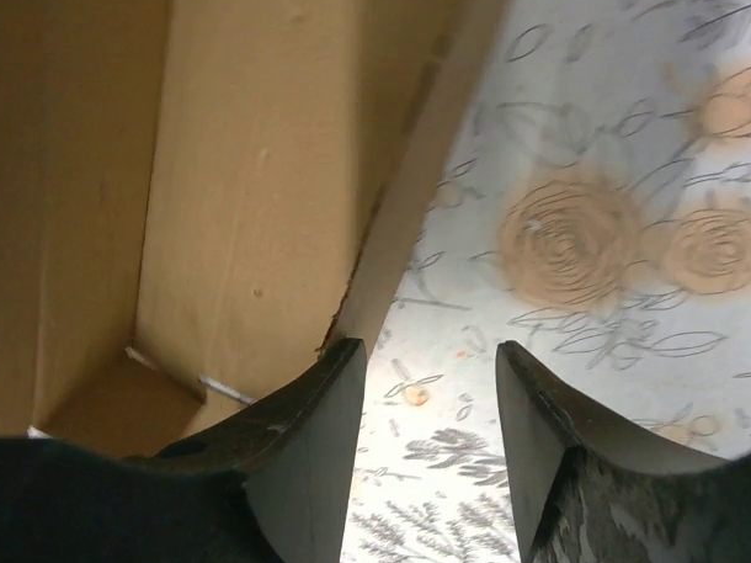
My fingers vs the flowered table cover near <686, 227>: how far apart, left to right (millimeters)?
Right: 72 millimeters.
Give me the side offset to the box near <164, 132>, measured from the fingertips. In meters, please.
Left: 0.083 meters.
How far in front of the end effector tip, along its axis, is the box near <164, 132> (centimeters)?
6.1 centimeters.
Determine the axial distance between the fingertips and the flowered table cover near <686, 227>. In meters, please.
0.027 meters.
